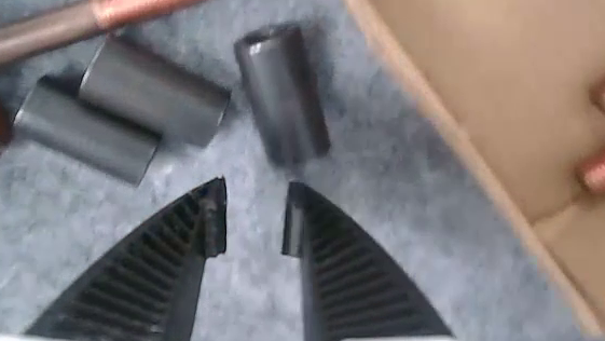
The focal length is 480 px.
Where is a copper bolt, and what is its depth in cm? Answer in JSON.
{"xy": [66, 31], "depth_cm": 12.1}
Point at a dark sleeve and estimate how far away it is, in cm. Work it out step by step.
Position in the image: (283, 96)
Edge pixels: (251, 105), (316, 85)
Size in the image = √((316 − 251)² + (105 − 85)²) = 68 px
Real size ≈ 1.8 cm
Distance from the camera = focal length × real size ÷ size in the image = 480 × 1.8 ÷ 68 = 12.7 cm
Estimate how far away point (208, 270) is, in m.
0.155
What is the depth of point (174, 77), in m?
0.122
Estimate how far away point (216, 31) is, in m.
0.131
